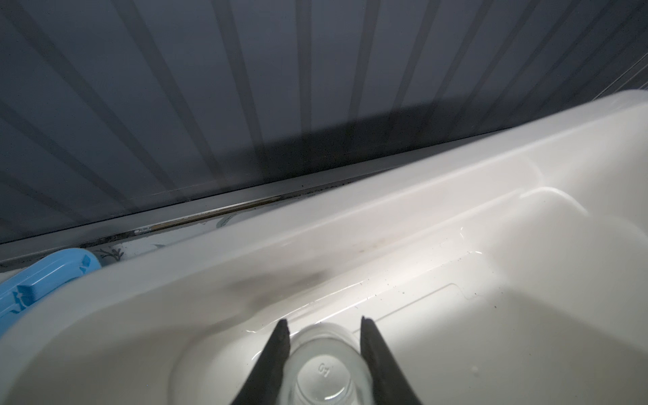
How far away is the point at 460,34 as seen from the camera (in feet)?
0.729

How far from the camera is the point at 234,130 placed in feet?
0.777

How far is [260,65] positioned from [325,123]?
93 millimetres

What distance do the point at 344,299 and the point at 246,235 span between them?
176 mm

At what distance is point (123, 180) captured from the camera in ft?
0.810

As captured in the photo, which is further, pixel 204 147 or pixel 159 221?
pixel 159 221

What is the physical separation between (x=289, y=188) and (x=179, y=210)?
140mm

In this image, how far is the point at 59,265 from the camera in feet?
0.741

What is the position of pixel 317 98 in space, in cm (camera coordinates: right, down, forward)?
(-0.7, -10.0, 23.4)

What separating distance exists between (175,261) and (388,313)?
0.208 m

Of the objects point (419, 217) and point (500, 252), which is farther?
point (500, 252)

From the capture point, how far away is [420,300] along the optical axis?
23.5 cm

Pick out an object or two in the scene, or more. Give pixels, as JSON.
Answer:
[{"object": "small glass", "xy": [324, 371]}]

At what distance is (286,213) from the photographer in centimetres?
8.7

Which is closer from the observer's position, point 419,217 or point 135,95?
point 419,217

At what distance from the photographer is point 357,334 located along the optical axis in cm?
21.7

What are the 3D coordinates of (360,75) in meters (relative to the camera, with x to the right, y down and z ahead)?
(0.036, -0.118, 0.227)

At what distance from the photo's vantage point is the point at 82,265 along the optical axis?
230 millimetres
